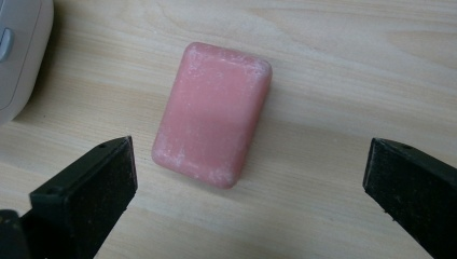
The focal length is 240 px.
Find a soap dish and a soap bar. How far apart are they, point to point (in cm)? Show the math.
Soap dish: at (22, 48), depth ~ 14.2 cm
Soap bar: at (212, 113), depth ~ 12.9 cm
Gap in the image plane ~ 12.4 cm
Depth gap = 14.2 - 12.9 = 1.3 cm
Distance = sqrt(gap in the image plane**2 + depth gap**2) = sqrt(12.4**2 + 1.3**2) = 12.5 cm
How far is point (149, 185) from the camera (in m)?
0.17
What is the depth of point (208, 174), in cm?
12.8
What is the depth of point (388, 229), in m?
0.14
